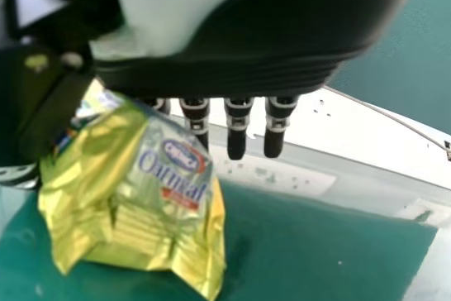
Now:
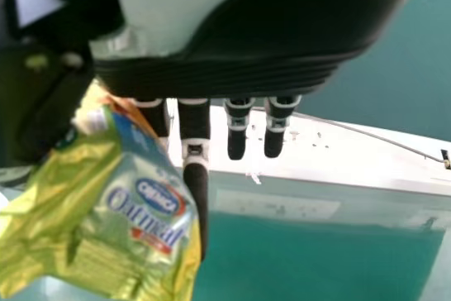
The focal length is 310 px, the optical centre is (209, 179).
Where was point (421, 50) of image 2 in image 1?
[434, 36]
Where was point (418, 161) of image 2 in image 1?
[420, 146]
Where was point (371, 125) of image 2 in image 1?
[375, 103]
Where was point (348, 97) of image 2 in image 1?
[355, 70]
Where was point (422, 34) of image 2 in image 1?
[437, 20]
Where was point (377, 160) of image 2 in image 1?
[380, 137]
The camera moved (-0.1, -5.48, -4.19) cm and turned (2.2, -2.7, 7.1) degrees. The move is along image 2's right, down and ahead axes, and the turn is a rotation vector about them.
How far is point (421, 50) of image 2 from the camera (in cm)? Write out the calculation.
Same point in image 1: (434, 36)
Lens distortion: too large to triangulate
Depth by eye ≈ 49.7 cm
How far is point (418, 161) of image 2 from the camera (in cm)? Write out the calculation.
Same point in image 1: (420, 146)
Lens distortion: too large to triangulate
Depth by eye ≈ 52.1 cm
